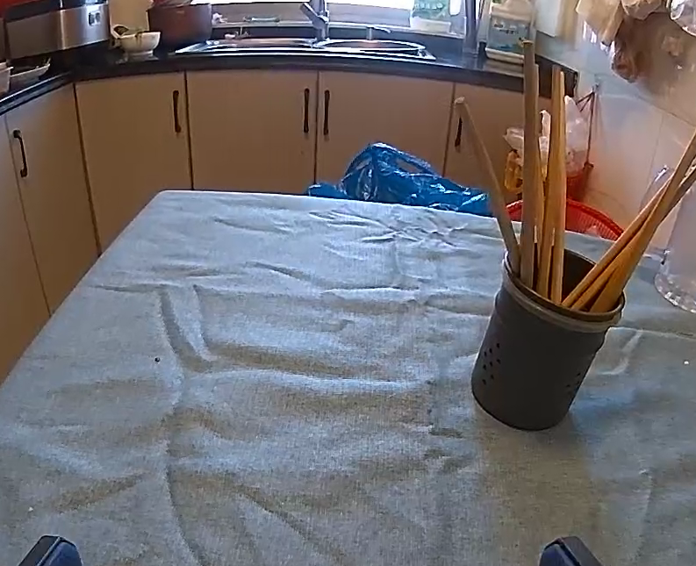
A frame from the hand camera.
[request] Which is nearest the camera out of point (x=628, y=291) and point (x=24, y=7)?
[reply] Point (x=628, y=291)
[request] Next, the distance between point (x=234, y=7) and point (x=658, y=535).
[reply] Approx. 207.2 centimeters
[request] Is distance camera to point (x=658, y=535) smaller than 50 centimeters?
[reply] Yes
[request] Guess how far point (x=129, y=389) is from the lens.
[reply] Approx. 33.6 centimeters
